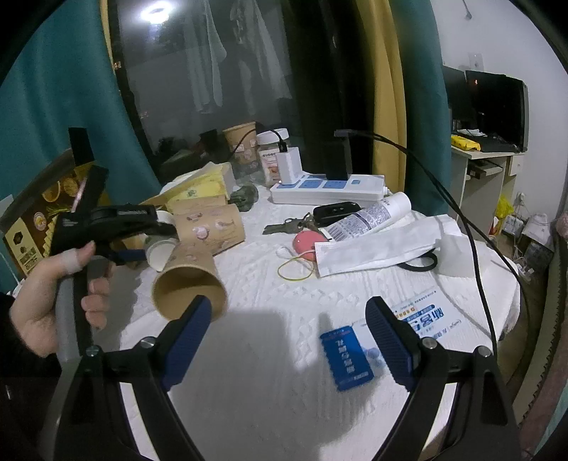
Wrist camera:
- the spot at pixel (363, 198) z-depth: 303 mm
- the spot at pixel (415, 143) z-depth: 629 mm
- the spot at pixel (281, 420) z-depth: 114 mm
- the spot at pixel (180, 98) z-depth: 613 mm
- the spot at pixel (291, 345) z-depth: 166 mm
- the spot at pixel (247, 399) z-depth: 132 mm
